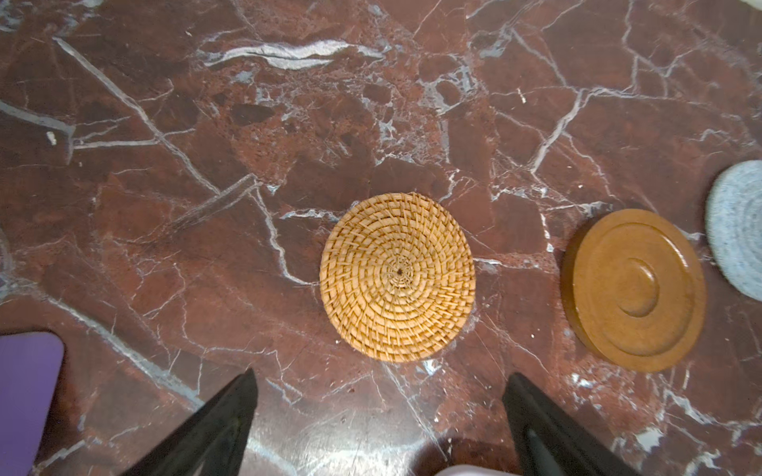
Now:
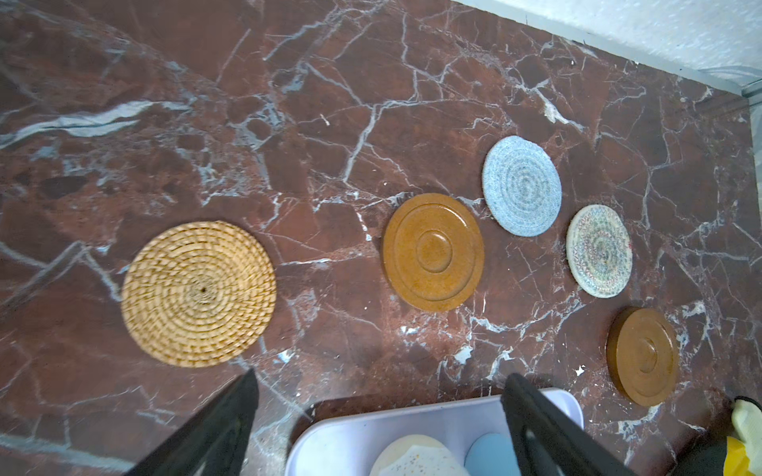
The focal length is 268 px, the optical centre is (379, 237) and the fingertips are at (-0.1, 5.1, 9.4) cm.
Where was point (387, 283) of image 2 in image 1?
[564, 313]
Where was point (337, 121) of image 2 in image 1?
[535, 100]
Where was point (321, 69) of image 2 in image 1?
[526, 37]
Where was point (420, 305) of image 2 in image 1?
[610, 353]
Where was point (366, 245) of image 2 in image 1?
[545, 257]
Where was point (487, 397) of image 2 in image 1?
out of view
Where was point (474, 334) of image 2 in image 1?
[667, 416]
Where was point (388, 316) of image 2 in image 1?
[559, 355]
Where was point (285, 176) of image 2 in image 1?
[467, 151]
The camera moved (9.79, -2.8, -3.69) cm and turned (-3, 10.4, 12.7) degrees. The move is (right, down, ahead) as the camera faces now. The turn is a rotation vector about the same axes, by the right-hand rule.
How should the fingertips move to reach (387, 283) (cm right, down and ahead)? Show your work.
In image 1: (564, 313)
Lens distortion: small
Corrected for the turn = (564, 313) rotated by (3, -10.4, -12.7) degrees = (508, 259)
Disparity in x = 508 - 387 = 121 px
Pixels from centre = 508 - 379 = 129 px
Depth = (focal length · move right - pixels from centre · move ahead) / disparity = (268 · 9.79 - 129 · (-3.69)) / 121 = (2623.72 - (-476.01)) / 121 = 3099.73 / 121 = 25.6 cm
Right of the camera ≈ 0.7 cm
Down from the camera ≈ 4.2 cm
From the fingertips = (right, down, depth) - fingertips = (0.7, 4.2, 25.6) - (-0.1, 5.1, 9.4) = (0.8, -0.9, 16.2) cm
Would closing now pinch that exact spot? no
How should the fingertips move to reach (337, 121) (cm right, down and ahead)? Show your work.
In image 1: (535, 100)
Lens distortion: small
Corrected for the turn = (535, 100) rotated by (3, -10.4, -12.7) degrees = (447, 68)
Disparity in x = 447 - 337 = 110 px
Pixels from centre = 447 - 379 = 68 px
Depth = (focal length · move right - pixels from centre · move ahead) / disparity = (268 · 9.79 - 68 · (-3.69)) / 110 = (2623.72 - (-250.92)) / 110 = 2874.64 / 110 = 26.1 cm
Right of the camera ≈ -4.1 cm
Down from the camera ≈ -10.5 cm
From the fingertips = (right, down, depth) - fingertips = (-4.1, -10.5, 26.1) - (-0.1, 5.1, 9.4) = (-4.0, -15.6, 16.7) cm
Would closing now pinch that exact spot? no
